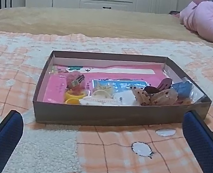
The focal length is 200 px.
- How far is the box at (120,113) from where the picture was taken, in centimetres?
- 29.3 cm
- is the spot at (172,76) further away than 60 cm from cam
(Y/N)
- N
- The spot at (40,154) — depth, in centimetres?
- 22.4 cm
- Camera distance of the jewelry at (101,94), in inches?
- 12.5 in
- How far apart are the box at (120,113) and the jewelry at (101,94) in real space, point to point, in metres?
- 0.047 m
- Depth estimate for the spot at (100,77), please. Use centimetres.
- 44.6 cm
